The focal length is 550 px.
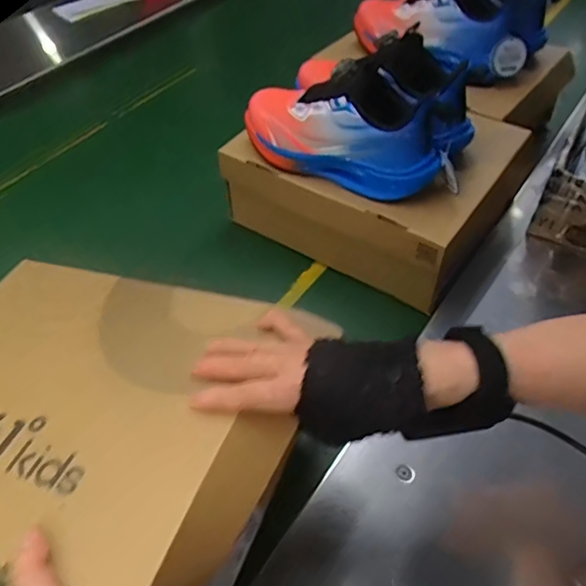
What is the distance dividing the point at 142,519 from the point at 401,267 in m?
0.378

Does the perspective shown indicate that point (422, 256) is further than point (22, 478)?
Yes

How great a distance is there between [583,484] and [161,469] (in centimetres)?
37.2

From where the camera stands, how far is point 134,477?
0.356 metres

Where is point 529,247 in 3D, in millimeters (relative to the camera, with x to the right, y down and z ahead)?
(297, -57, 694)

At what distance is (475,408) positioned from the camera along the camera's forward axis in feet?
1.290

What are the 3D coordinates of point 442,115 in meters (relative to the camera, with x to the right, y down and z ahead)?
(0.145, -0.172, 0.536)

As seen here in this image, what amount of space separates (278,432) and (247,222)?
393 mm

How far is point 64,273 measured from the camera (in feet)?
1.728

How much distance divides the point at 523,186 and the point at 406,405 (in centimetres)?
45.5

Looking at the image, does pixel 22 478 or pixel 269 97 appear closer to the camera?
pixel 22 478

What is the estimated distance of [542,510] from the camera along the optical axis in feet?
1.738

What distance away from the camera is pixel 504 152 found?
0.625 metres

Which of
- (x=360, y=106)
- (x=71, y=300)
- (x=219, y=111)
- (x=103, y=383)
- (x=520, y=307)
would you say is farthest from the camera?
(x=219, y=111)

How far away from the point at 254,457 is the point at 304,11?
102.4 centimetres

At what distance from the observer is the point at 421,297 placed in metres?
0.625

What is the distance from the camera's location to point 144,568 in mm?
313

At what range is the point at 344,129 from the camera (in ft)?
1.824

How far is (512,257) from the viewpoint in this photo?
2.366 ft

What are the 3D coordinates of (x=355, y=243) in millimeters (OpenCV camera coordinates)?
(70, -56, 624)

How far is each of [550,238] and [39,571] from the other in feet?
2.066

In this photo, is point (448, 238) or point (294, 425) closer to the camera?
point (294, 425)

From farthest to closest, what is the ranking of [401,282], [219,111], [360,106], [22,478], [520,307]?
[219,111] > [520,307] > [401,282] > [360,106] > [22,478]
